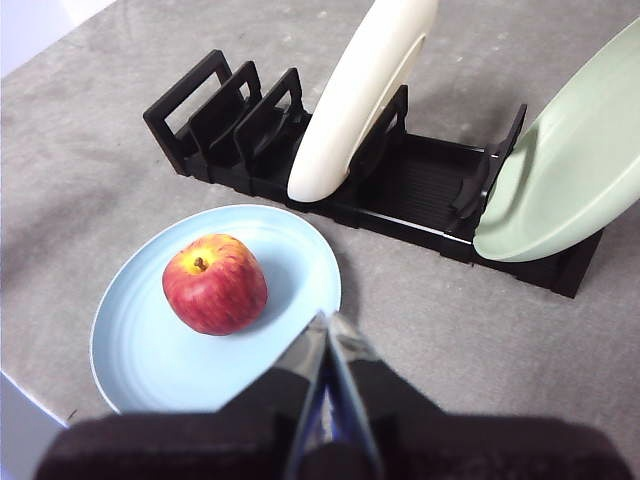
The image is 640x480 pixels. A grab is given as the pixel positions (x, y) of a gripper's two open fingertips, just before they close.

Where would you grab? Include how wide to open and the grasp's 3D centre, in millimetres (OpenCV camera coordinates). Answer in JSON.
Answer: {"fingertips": [[166, 325], [268, 254]], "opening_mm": 90, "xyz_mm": [-82, 38, 339]}

